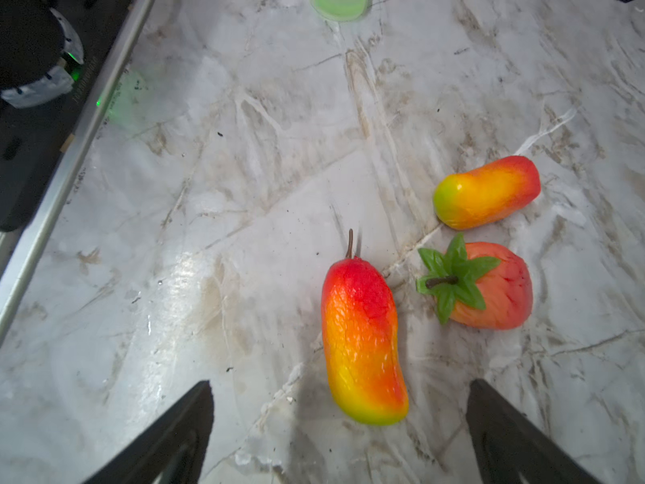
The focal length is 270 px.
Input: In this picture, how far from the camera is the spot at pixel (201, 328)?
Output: ~16.6 cm
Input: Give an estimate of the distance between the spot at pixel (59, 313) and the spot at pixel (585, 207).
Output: ~37.1 cm
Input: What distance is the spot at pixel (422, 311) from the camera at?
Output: ~17.9 cm
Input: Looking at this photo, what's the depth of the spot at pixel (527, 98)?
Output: ~22.7 cm
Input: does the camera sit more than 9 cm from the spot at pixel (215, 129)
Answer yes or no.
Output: Yes
